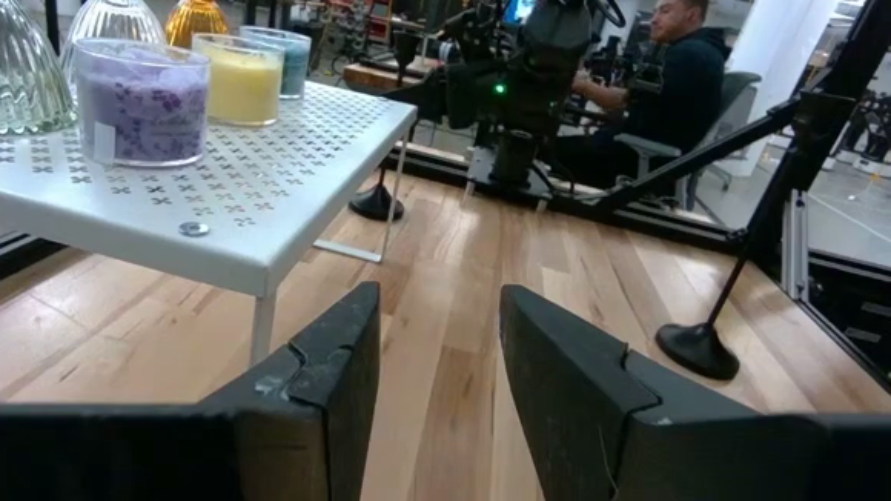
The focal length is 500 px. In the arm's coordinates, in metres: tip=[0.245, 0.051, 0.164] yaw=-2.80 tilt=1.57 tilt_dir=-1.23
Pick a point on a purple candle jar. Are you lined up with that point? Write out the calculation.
Purple candle jar: pixel (142, 80)
Going straight down, the gripper lands: below the image
Offset right in the image ≈ -0.125 m
Offset up in the image ≈ 0.117 m
Image right, in the arm's axes = (cos(yaw), sin(yaw)) = (cos(-2.80), sin(-2.80)) = (-0.942, -0.335)
Image up, in the arm's axes = (-sin(yaw), cos(yaw)) = (0.335, -0.942)
Move = offset right · image right + offset up · image up = -0.125 · (-0.942, -0.335) + 0.117 · (0.335, -0.942) = (0.157, -0.068) m
Target = tip + move = (0.245, 0.051) + (0.157, -0.068) = (0.402, -0.017) m
Distance to move = √(0.157² + (-0.068)²) = 0.171 m
Lined up (within 0.02 m)? 0.171 ≥ 0.02, so no
